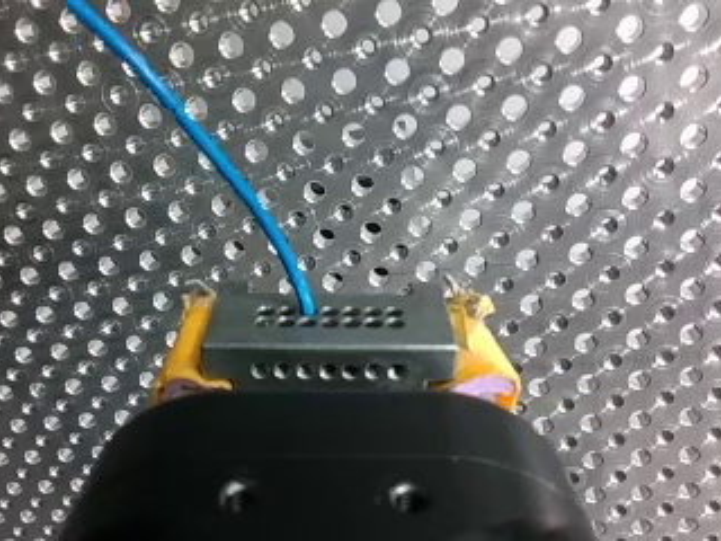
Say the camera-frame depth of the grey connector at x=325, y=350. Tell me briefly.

0.110 meters or so.

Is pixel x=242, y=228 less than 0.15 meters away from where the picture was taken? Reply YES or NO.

NO

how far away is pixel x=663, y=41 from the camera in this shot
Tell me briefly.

0.238 meters.

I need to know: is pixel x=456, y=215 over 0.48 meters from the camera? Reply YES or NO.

NO

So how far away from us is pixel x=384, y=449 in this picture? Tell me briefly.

Looks like 0.079 meters.

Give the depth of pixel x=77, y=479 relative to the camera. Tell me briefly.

Maybe 0.350 meters.

